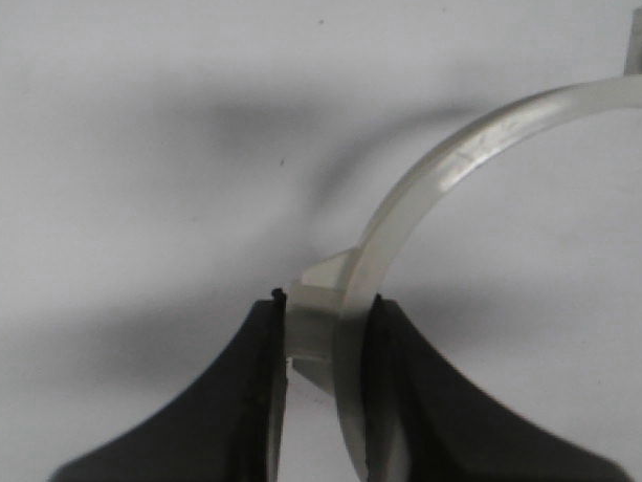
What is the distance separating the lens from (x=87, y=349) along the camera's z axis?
0.570 ft

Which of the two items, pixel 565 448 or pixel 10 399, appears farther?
pixel 10 399

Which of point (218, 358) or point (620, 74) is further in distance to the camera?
point (620, 74)

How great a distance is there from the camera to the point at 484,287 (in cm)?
20.7

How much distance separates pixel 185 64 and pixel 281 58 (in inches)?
1.28

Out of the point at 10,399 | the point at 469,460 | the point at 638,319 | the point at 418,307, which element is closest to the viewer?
the point at 469,460

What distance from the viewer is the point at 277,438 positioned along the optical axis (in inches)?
4.38

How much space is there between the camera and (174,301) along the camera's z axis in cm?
17.9

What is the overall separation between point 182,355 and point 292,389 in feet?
0.138

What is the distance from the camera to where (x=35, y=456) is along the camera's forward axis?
0.569 feet

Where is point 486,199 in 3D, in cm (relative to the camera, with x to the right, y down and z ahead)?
(6.5, -1.6, 20.3)

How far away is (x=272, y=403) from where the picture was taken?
100 mm

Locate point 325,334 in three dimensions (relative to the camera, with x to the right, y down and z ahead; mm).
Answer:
(1, 22, 124)

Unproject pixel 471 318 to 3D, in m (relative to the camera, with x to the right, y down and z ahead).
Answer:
(0.060, 0.030, 0.206)

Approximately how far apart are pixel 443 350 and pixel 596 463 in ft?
0.467

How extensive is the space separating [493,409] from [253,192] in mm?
122

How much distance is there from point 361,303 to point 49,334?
4.40 inches

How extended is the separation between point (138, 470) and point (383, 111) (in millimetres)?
156

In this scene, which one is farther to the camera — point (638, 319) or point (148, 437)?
point (638, 319)

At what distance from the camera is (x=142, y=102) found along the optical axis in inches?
6.64

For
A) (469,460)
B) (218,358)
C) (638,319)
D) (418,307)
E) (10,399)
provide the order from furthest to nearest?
1. (638,319)
2. (418,307)
3. (10,399)
4. (218,358)
5. (469,460)

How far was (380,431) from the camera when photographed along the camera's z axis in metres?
0.101

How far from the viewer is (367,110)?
7.38 inches
